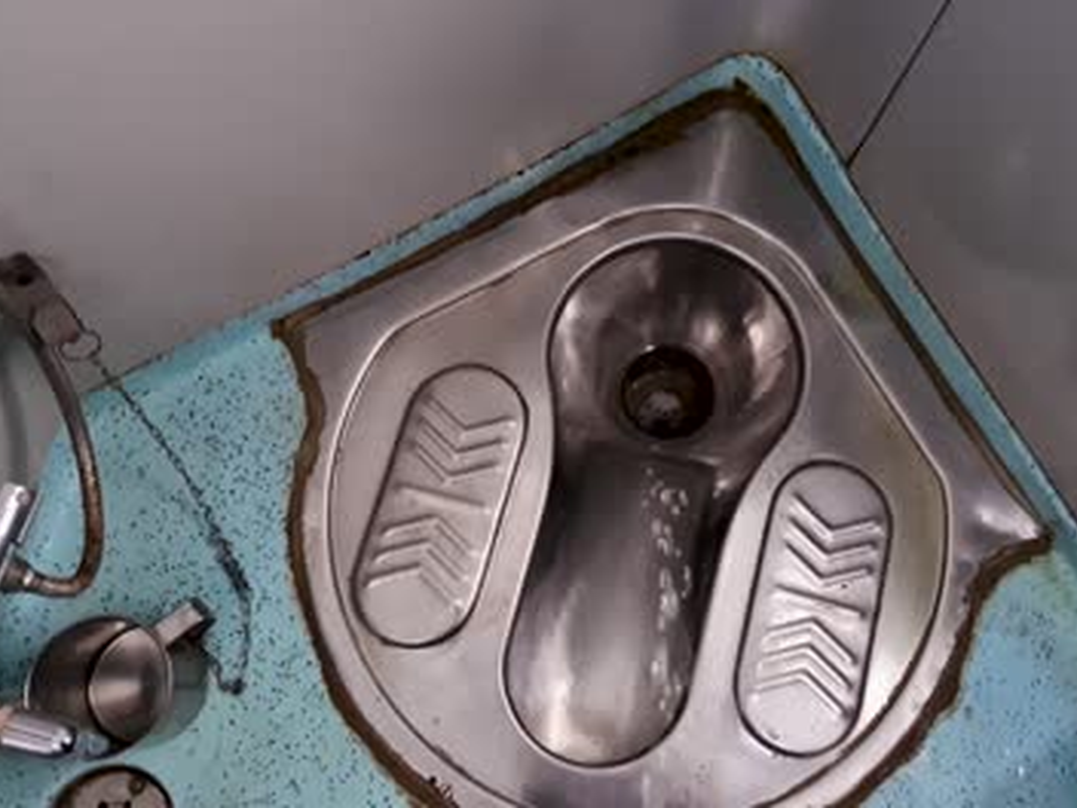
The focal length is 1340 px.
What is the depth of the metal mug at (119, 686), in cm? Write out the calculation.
Edge pixels: (26, 684), (208, 684)
Actual span ≈ 12.2 cm
Span in pixels = 208 - 26 = 182 px
Distance from the camera = focal length × actual span / span in pixels = 1340 × 12.2 / 182 = 89.8 cm
